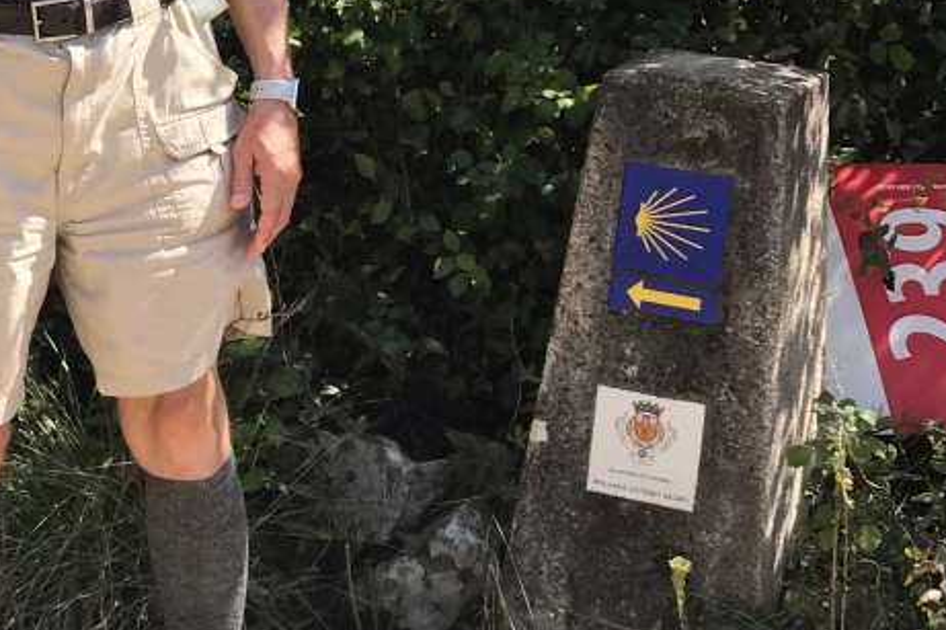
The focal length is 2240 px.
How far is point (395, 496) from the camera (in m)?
4.422
